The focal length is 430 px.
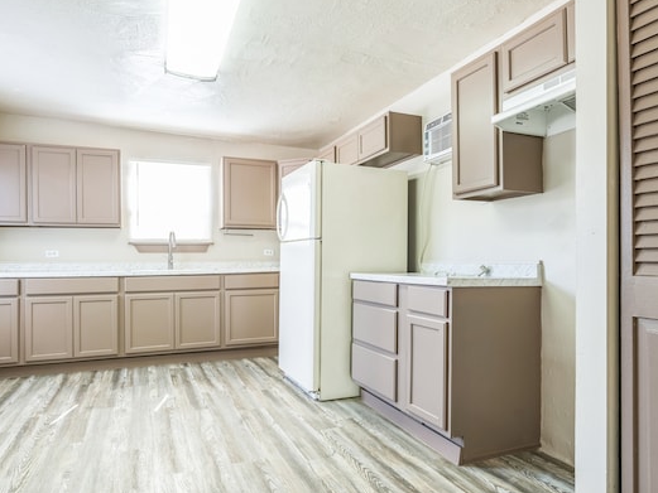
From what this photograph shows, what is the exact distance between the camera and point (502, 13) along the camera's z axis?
2397 millimetres

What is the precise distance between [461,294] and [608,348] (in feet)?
3.44

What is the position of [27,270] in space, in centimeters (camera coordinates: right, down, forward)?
(-290, 23, 407)

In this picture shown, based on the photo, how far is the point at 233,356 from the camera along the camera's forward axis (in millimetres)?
4385

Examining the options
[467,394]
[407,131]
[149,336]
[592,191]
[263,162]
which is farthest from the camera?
[263,162]

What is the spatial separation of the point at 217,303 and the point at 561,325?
310 centimetres

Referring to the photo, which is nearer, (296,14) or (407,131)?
(296,14)

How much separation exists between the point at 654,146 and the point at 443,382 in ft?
4.78

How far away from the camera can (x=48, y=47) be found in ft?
9.05

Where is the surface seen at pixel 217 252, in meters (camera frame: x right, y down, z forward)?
(-1.26, 0.07, 4.84)

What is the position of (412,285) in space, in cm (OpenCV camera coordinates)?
(47, 22, 245)

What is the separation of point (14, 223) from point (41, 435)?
7.64 ft

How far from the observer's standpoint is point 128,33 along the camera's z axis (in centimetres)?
258

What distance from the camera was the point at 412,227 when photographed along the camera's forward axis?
3477mm

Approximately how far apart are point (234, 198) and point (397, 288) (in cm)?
263

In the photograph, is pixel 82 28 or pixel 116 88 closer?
pixel 82 28

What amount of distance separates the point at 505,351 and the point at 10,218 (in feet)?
13.9

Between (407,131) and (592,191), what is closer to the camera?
(592,191)

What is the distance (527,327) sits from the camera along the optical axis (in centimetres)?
231

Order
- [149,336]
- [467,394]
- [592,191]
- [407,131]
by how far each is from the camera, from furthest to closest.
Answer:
[149,336] > [407,131] > [467,394] > [592,191]

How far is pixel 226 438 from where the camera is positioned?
2381mm

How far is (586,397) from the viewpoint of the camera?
1154mm

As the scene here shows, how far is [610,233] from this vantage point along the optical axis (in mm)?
1106
